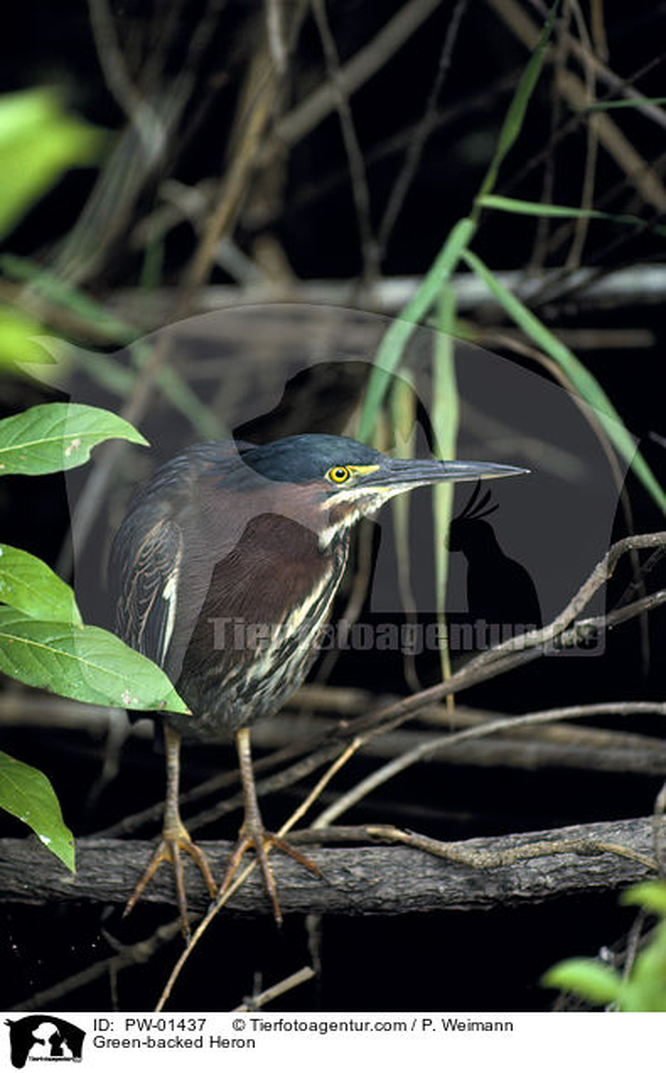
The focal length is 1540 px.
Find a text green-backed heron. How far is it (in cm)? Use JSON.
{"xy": [253, 581], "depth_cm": 67.2}
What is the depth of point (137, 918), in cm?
75.1
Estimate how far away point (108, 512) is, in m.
0.771
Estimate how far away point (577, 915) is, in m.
0.750
